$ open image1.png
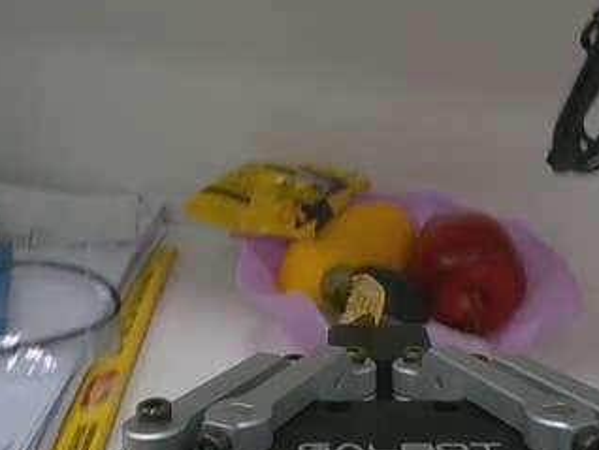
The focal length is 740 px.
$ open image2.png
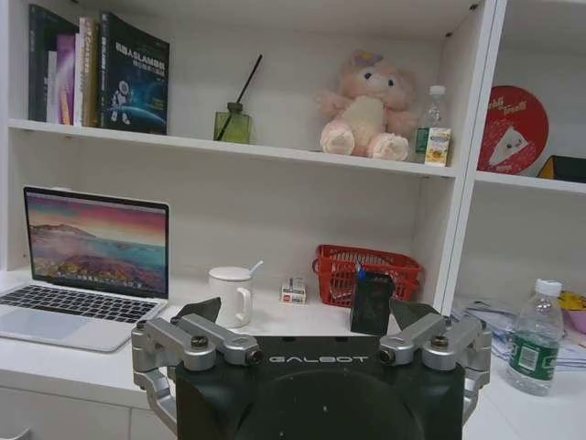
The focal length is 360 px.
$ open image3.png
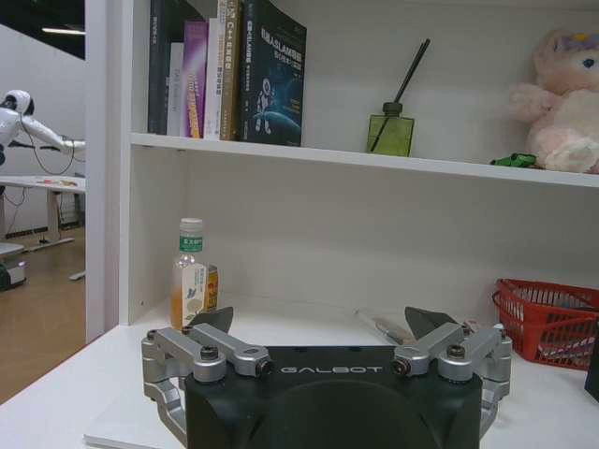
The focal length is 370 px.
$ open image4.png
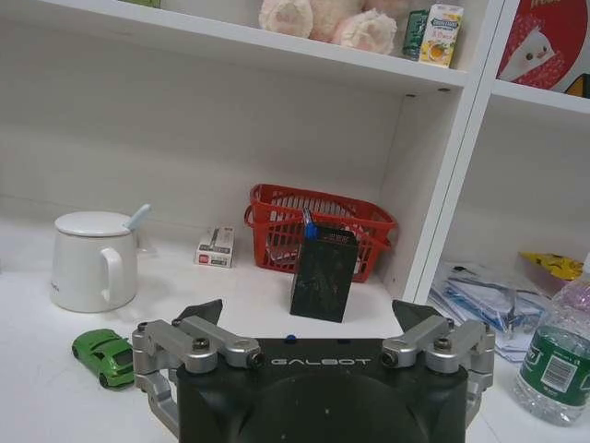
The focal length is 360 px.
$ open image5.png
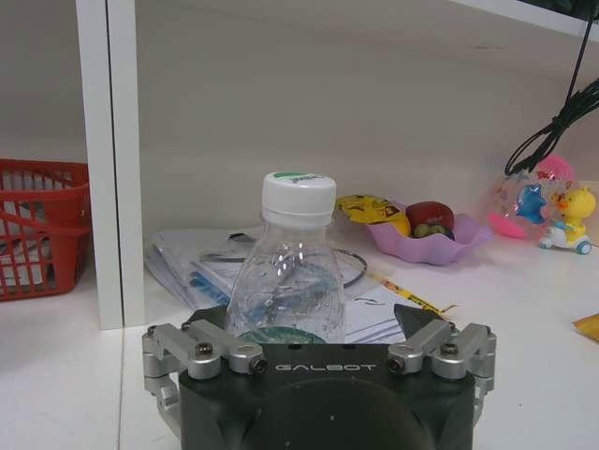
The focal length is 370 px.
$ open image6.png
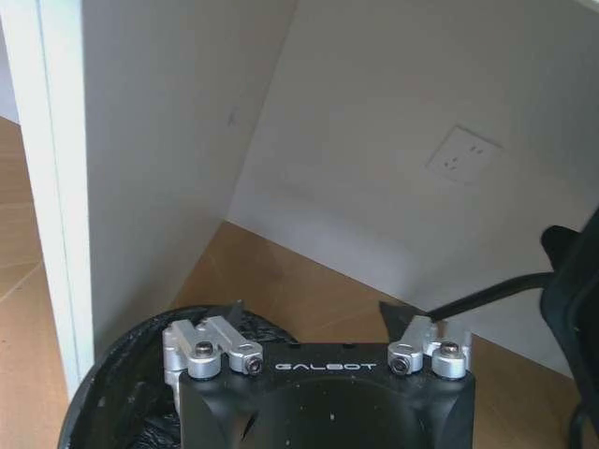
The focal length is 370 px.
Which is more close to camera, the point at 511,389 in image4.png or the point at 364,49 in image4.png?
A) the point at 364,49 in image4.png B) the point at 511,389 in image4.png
B) the point at 511,389 in image4.png

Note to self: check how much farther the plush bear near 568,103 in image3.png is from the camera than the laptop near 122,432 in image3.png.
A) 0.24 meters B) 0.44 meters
A) 0.24 meters

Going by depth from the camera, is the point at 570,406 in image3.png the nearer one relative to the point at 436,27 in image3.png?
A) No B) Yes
B) Yes

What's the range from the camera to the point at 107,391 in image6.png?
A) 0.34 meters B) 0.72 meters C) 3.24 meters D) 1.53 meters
A) 0.34 meters

